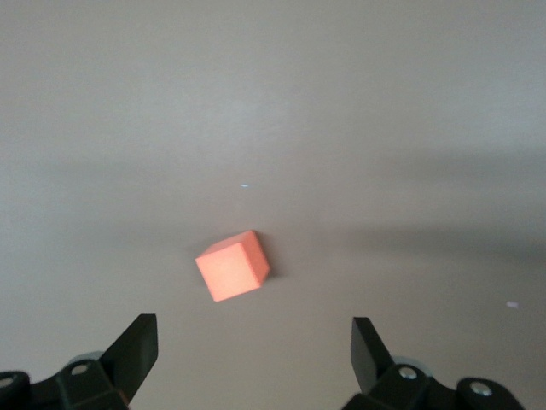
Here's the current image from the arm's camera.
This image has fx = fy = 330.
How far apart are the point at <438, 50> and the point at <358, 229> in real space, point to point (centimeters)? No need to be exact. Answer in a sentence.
The actual distance between the point at <438, 50> and the point at <358, 229> is close to 22 centimeters.
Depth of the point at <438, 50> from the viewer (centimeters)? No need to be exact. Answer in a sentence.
The distance from the camera to the point at <438, 50> is 36 centimeters.
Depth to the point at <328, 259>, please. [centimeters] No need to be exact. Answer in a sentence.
The estimated depth of the point at <328, 259> from the camera is 42 centimeters.
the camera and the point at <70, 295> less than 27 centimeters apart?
no
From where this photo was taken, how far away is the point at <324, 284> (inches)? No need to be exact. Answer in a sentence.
The point at <324, 284> appears at a camera distance of 17 inches.
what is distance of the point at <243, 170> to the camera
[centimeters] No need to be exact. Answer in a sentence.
From where the picture was taken, the point at <243, 170> is about 41 centimeters away.
